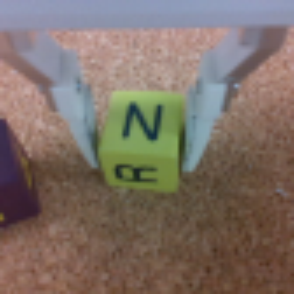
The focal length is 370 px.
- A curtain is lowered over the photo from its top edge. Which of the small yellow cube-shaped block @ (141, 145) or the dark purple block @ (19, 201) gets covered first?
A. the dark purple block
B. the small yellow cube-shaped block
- B.
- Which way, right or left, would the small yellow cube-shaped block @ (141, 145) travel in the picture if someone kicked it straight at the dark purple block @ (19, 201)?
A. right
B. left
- B.
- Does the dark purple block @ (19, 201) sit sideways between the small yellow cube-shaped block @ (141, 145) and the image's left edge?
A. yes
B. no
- A.
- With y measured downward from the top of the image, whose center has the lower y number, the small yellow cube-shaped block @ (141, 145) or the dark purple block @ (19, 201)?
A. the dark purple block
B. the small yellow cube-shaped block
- B.
